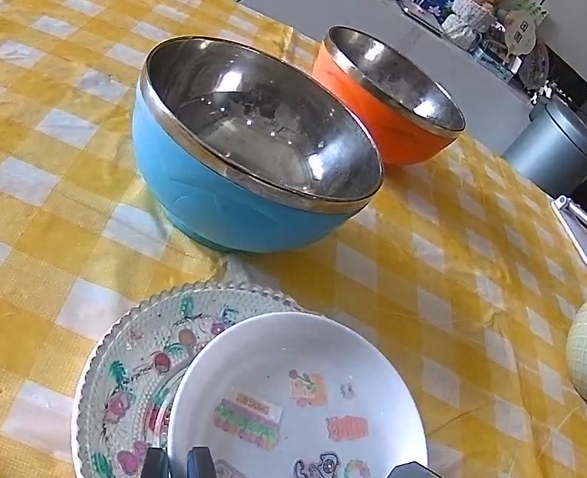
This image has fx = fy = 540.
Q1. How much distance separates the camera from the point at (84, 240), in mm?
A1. 239

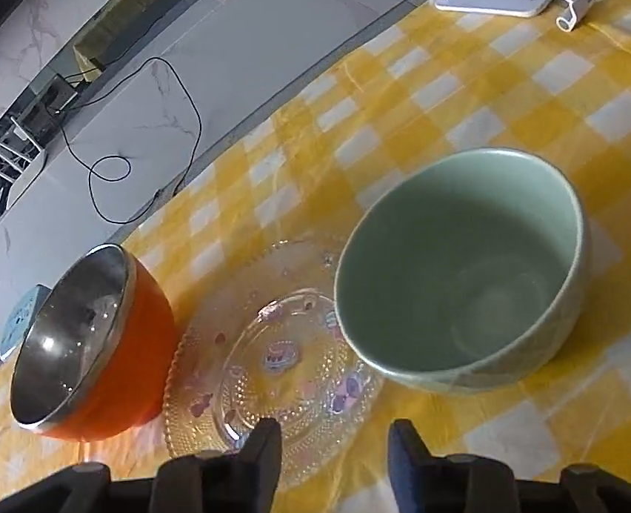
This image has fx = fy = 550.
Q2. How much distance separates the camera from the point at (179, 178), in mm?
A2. 1551

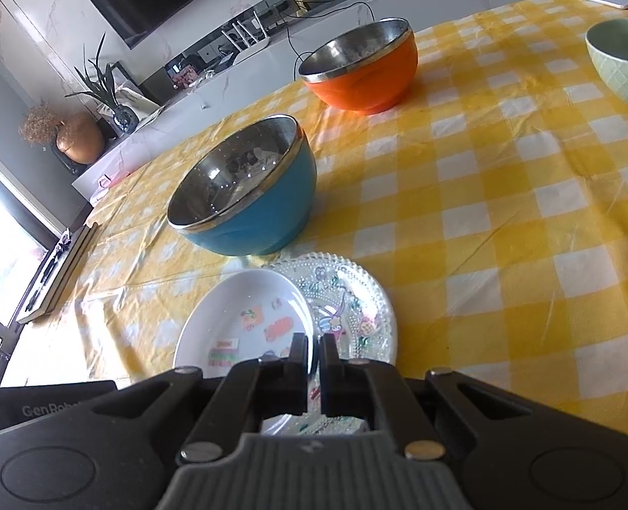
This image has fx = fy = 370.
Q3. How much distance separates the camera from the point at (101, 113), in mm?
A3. 1997

